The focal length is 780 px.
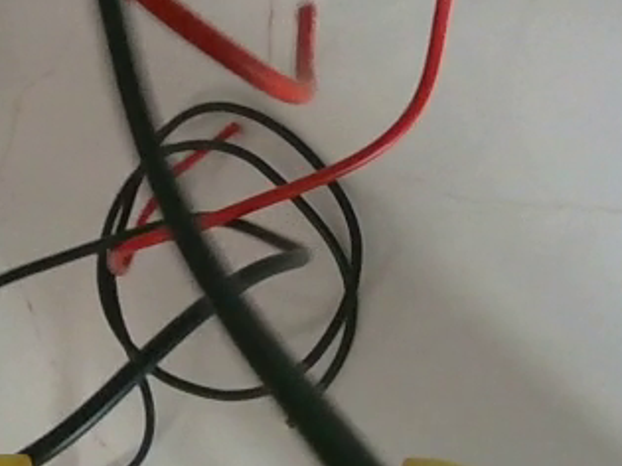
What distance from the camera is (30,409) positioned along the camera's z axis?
285mm

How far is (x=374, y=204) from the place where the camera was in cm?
23.3

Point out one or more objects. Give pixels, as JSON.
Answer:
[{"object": "coiled black-and-red knot", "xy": [232, 247]}, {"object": "blurred black wire", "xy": [368, 463]}]

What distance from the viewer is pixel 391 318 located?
0.767 ft

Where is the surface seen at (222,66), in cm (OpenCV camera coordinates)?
(-2.9, -5.4, 24.7)

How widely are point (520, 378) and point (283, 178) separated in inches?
3.49

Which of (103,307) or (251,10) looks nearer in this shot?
(251,10)

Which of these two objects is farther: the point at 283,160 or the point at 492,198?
the point at 283,160

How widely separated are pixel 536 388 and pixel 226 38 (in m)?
0.132

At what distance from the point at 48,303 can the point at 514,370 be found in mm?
163

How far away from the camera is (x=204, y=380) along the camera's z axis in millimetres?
258

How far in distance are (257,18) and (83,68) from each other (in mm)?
69

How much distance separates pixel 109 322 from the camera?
26.9 cm

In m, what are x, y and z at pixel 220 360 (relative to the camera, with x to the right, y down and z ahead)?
(-0.030, 0.042, 0.255)

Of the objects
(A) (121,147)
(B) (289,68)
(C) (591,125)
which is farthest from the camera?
(A) (121,147)

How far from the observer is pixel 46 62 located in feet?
0.893

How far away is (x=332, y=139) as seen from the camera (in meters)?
0.236

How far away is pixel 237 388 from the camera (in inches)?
9.96
